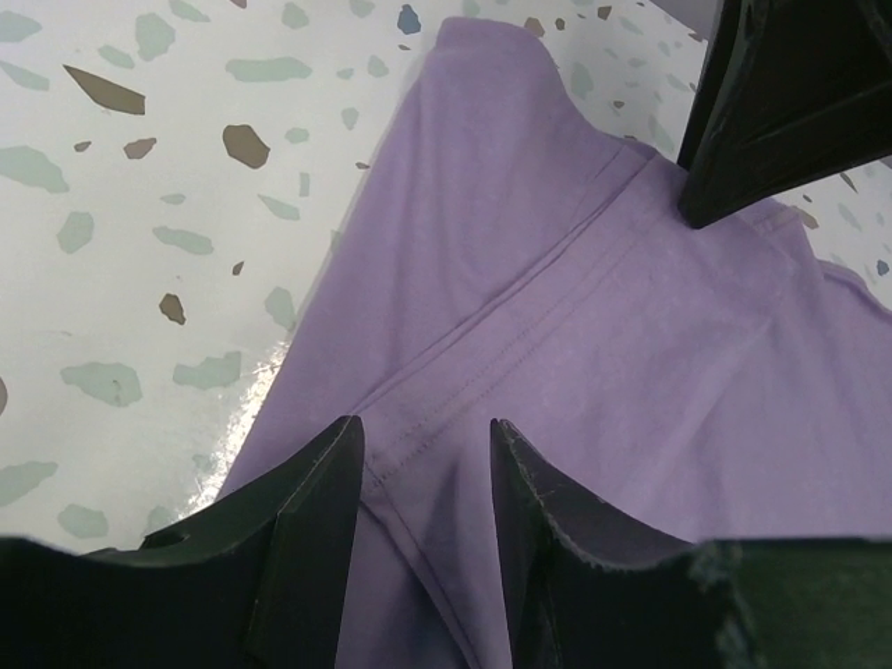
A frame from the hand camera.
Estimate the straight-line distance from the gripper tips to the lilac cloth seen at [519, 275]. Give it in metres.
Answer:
0.086
